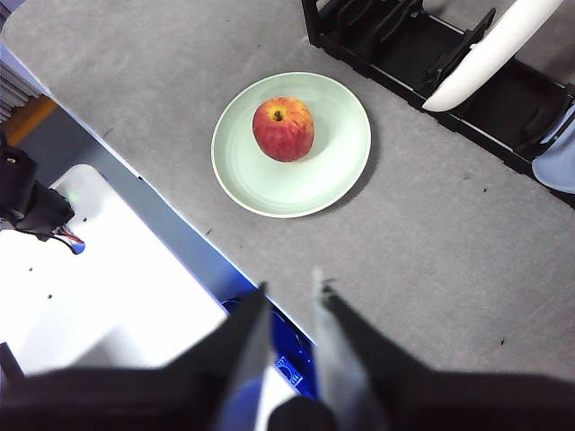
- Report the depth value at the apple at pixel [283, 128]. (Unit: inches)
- From the viewpoint of this photo, the apple at pixel [283, 128] is 17.8 inches away.
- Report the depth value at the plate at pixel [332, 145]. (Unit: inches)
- From the viewpoint of this photo, the plate at pixel [332, 145] is 19.8 inches away.
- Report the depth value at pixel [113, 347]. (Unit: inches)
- From the viewpoint of this photo, pixel [113, 347] is 18.7 inches away.
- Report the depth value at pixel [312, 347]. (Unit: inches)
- From the viewpoint of this photo, pixel [312, 347] is 18.2 inches away.
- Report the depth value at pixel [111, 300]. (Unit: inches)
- From the viewpoint of this photo, pixel [111, 300] is 19.4 inches away.
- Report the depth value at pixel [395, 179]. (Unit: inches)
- From the viewpoint of this photo, pixel [395, 179] is 19.0 inches away.
